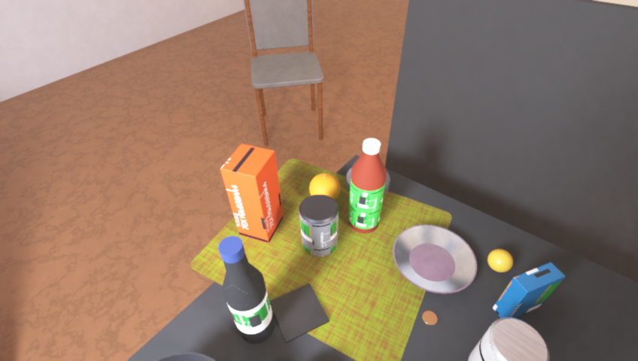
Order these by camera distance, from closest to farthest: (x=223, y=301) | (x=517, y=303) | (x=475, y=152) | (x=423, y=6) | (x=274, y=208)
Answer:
(x=517, y=303)
(x=223, y=301)
(x=274, y=208)
(x=423, y=6)
(x=475, y=152)

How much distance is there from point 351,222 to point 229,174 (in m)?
0.279

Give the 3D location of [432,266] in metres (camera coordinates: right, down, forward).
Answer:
(0.218, 0.166, 0.661)

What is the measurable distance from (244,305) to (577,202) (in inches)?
32.47

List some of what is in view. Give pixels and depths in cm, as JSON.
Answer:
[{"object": "tile", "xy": [299, 312], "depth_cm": 59.9}, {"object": "plate", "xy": [435, 259], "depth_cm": 67.3}, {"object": "can", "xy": [319, 224], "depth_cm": 61.5}, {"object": "bottle", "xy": [367, 189], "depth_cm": 63.8}]

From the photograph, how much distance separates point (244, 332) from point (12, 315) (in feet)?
5.229

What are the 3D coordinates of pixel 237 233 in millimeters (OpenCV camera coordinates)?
(-175, 114, 735)

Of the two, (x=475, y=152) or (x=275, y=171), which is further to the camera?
(x=475, y=152)

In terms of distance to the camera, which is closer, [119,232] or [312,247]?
[312,247]

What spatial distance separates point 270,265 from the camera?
67.5cm

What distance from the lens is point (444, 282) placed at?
63.3cm

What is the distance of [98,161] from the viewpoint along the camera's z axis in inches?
89.24

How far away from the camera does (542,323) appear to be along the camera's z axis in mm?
581

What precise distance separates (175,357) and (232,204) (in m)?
0.277

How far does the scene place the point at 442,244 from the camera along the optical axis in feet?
2.281

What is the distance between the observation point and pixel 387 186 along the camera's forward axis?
31.36 inches

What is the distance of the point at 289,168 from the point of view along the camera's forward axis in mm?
887

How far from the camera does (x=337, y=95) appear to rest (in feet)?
9.285
